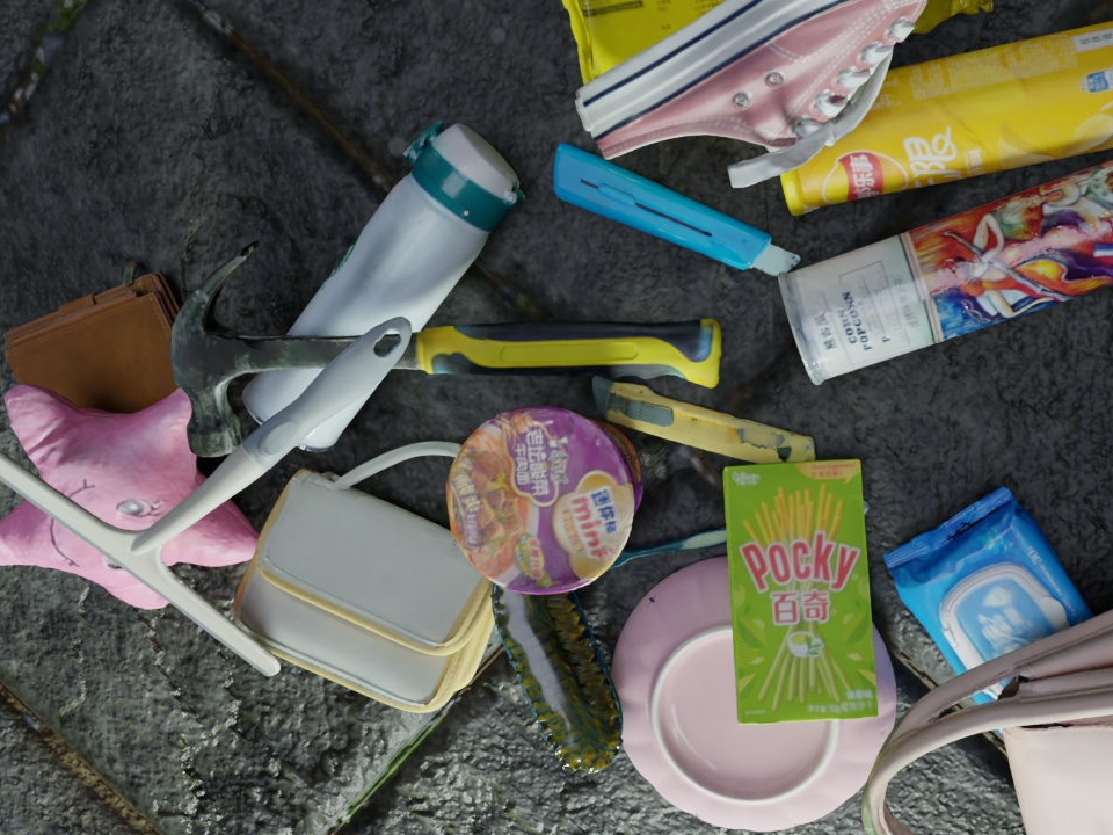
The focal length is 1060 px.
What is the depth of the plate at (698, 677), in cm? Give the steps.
Opposite edges: (614, 686), (895, 686)
Physical size parallel to the image plane ≈ 18.3 cm
Size in pixels = 895 − 614 = 281 px
Depth = focal length × physical size / size in pixels = 1060 × 18.3 / 281 = 69.0 cm
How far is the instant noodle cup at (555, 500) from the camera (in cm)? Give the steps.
Opposite edges: (446, 498), (641, 498)
Physical size parallel to the image plane ≈ 12.1 cm
Size in pixels = 641 − 446 = 195 px
Depth = focal length × physical size / size in pixels = 1060 × 12.1 / 195 = 65.8 cm
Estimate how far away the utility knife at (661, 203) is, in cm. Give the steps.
Opposite edges: (554, 165), (793, 268)
Physical size parallel to the image plane ≈ 16.2 cm
Size in pixels = √((793 − 554)² + (268 − 165)²) = 260 px
Depth = focal length × physical size / size in pixels = 1060 × 16.2 / 260 = 66.0 cm
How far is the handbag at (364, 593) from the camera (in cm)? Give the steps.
Opposite edges: (414, 443), (414, 713)
Physical size parallel to the image plane ≈ 18.0 cm
Size in pixels = 713 − 443 = 270 px
Depth = focal length × physical size / size in pixels = 1060 × 18.0 / 270 = 70.7 cm
